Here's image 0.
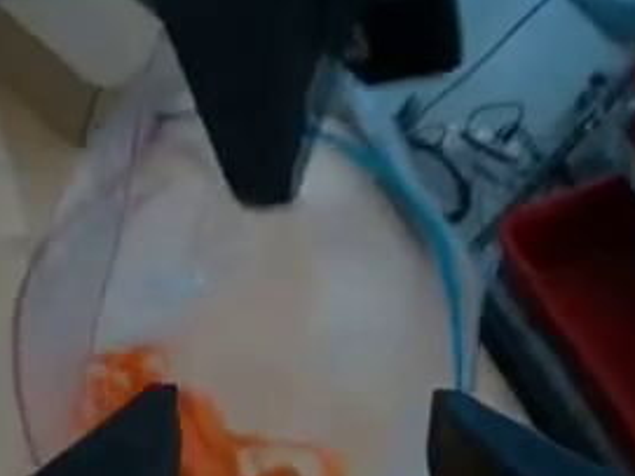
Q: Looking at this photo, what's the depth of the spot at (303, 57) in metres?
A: Depth: 0.15 meters.
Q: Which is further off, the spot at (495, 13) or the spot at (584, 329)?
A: Probably the spot at (495, 13).
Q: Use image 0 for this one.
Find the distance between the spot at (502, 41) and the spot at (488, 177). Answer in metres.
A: Straight line: 1.01 meters.
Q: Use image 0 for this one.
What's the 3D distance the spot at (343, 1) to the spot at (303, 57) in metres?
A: Best guess: 0.02 meters.
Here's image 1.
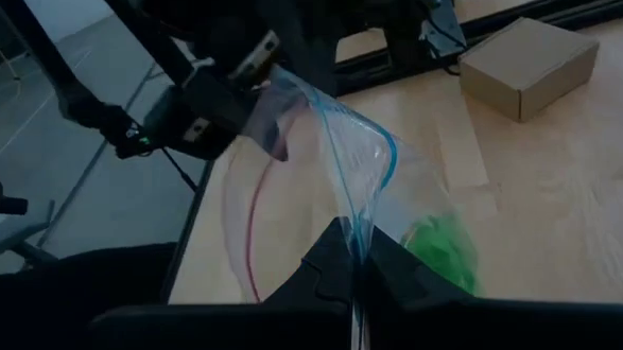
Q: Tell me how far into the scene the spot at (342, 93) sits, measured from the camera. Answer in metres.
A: 0.58 meters.
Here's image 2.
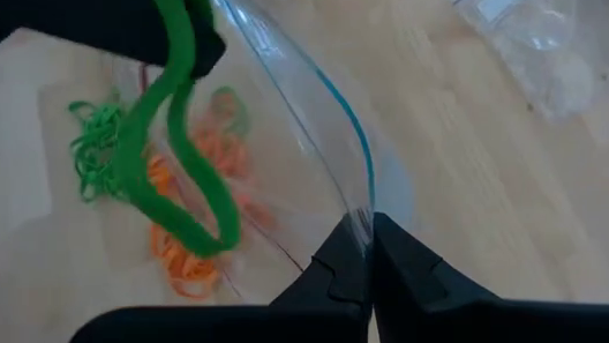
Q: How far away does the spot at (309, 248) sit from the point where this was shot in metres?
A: Maybe 0.32 meters.
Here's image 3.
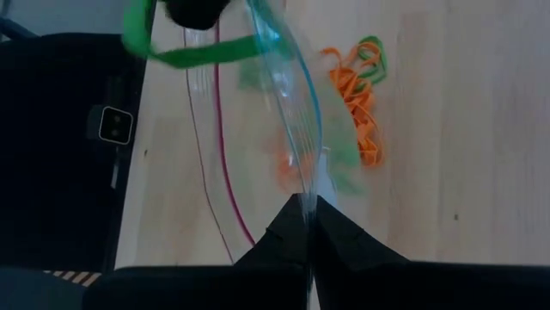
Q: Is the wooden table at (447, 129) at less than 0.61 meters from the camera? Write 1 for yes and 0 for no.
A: 1
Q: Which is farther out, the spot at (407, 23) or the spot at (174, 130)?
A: I'd go with the spot at (174, 130).
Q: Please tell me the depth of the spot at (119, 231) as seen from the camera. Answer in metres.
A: It's about 0.37 meters away.
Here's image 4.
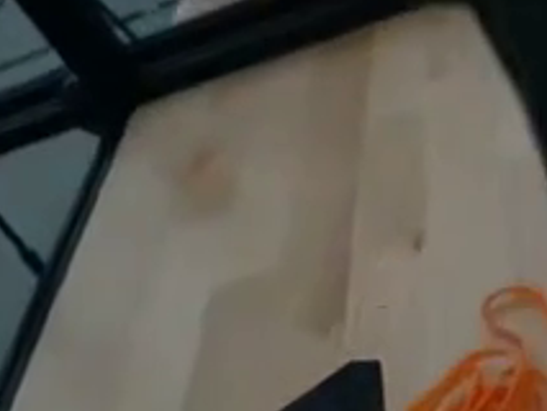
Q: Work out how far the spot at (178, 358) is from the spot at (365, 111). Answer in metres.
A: Approximately 0.19 meters.
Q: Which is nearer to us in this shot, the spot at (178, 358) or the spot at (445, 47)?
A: Pretty sure it's the spot at (178, 358).
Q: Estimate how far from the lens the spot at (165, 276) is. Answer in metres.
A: Maybe 0.51 meters.
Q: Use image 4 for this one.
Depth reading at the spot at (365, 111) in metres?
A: I'd estimate 0.53 meters.
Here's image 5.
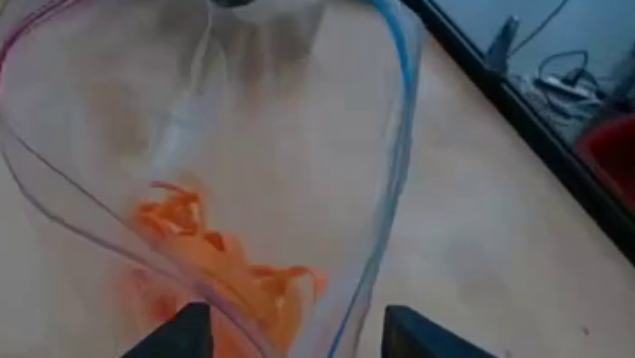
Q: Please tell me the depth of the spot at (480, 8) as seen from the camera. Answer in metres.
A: Somewhere near 2.70 meters.
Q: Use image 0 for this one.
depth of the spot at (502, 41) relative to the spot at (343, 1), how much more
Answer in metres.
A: Close to 2.93 meters.
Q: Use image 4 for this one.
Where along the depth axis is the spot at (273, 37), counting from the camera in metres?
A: Maybe 0.64 meters.
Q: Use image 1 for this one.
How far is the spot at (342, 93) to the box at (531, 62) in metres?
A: About 0.28 meters, straight-line.
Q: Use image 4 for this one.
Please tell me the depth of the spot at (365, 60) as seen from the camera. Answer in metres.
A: 0.58 meters from the camera.
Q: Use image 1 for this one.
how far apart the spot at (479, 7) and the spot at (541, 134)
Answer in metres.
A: ~0.30 meters
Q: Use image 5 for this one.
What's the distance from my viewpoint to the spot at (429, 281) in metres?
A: Roughly 0.39 meters from the viewpoint.
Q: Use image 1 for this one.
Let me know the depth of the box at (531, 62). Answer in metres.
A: The camera is 0.39 meters from the box at (531, 62).
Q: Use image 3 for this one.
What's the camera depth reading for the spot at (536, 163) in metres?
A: Roughly 0.24 meters from the viewpoint.
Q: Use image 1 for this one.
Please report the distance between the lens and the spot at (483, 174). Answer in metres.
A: It's roughly 0.39 meters from the lens.
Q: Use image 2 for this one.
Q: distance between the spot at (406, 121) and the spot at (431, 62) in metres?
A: Around 0.06 meters, point to point.
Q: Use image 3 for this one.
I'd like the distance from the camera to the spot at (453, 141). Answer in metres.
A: 0.26 meters or so.
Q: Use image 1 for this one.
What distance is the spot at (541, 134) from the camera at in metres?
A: 0.39 meters or so.
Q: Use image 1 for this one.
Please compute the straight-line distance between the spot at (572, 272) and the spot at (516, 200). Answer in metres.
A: I get 0.08 meters.
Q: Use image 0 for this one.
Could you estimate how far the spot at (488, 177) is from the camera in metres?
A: 2.29 meters or so.
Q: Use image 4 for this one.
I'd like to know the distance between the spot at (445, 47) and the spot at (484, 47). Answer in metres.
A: It comes to 0.03 meters.
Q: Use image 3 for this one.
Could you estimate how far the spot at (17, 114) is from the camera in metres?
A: That's 0.47 meters.
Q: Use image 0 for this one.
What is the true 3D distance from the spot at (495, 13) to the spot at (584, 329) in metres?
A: Approximately 2.21 meters.
